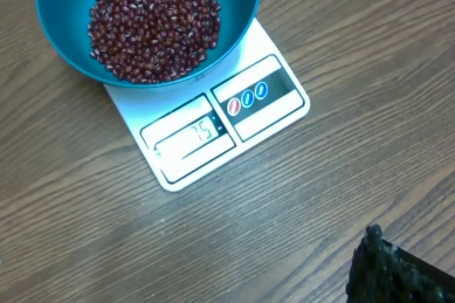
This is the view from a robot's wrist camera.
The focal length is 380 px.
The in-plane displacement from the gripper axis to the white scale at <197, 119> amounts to 0.7 inches to the right and 3.0 inches down.
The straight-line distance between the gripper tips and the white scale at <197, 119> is 9.6 inches.
